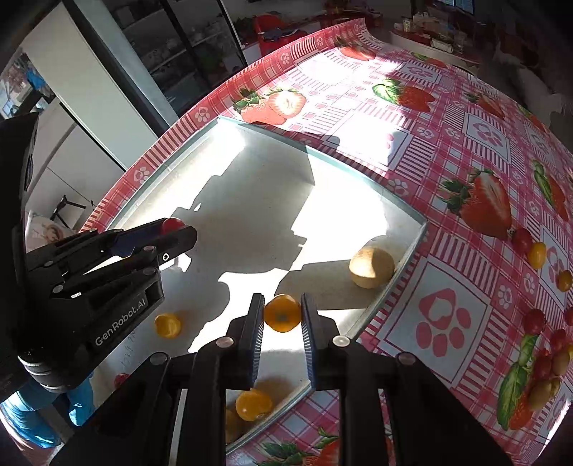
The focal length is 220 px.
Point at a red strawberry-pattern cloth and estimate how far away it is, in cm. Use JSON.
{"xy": [447, 143], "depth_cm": 15.9}
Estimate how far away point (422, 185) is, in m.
0.149
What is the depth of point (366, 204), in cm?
13.4
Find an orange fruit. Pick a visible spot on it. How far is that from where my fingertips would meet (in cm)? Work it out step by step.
Where the fingertips would meet: at (282, 305), depth ≈ 12.9 cm
Orange fruit: at (282, 313), depth ≈ 10.5 cm
Forward = object depth − fingertip depth = 10.5 − 12.9 = -2.4 cm
Right of the fingertips ≈ 0.0 cm
Down from the fingertips ≈ -0.3 cm
Straight-line distance = √(forward² + right² + down²) = √((-2.4)² + 0.0² + (-0.3)²) = 2.4 cm
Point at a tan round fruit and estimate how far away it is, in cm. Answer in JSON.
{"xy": [371, 267], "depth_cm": 11.4}
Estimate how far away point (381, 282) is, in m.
0.113
